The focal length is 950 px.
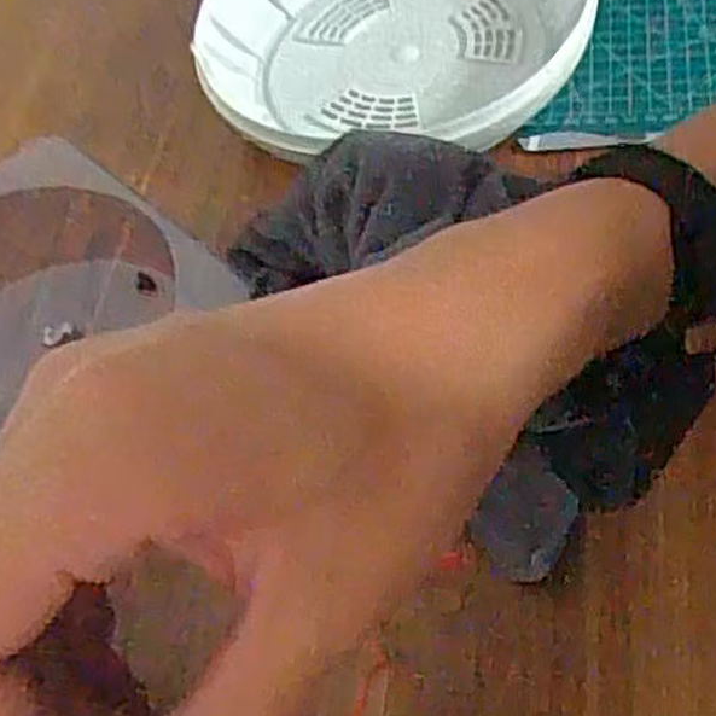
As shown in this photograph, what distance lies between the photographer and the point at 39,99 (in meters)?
0.562

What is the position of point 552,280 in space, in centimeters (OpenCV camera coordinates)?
(4.5, -1.7, 21.3)

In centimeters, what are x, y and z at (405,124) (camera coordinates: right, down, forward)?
(2.7, -11.8, 49.9)

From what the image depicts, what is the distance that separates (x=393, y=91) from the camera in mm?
508

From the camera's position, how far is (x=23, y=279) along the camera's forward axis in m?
0.483

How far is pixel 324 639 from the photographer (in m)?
0.173

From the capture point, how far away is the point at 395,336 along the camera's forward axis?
183mm

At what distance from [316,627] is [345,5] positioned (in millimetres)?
455

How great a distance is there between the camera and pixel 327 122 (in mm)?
507

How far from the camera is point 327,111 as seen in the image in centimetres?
51.2

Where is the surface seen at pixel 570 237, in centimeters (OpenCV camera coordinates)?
(5.2, -2.9, 22.6)

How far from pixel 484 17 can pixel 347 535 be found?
41.2 cm

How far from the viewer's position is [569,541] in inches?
13.37

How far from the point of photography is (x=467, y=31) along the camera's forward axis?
0.518 metres
